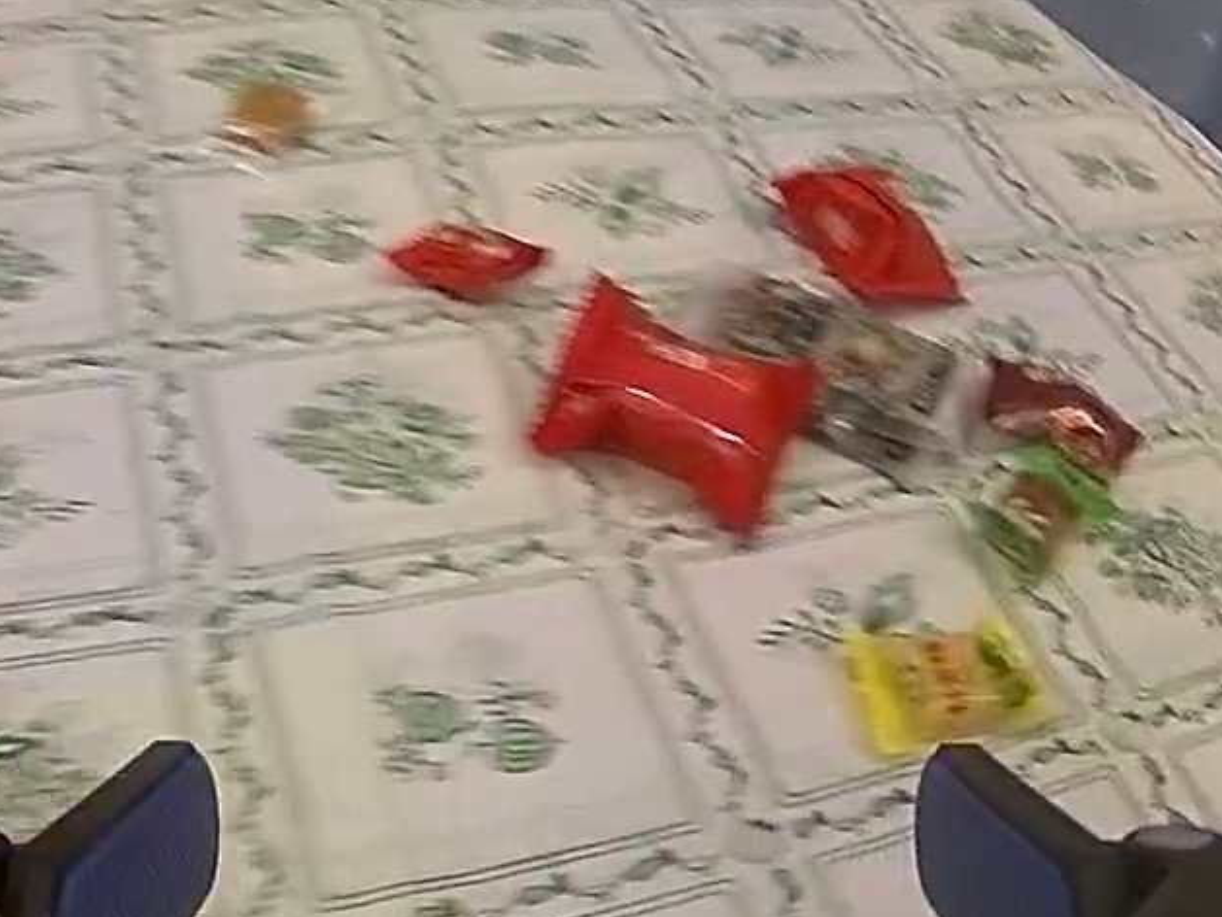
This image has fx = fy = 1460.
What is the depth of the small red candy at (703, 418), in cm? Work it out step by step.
Physical size ≈ 6.2 cm
Opposite edges: (558, 359), (786, 453)
Size in the image = √((786 - 558)² + (453 - 359)²) = 247 px
Distance from the camera = focal length × physical size / size in the image = 1460 × 6.2 / 247 = 36.6 cm
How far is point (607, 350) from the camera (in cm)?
36.8
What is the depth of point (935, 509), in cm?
38.2
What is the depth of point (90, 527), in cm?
33.8
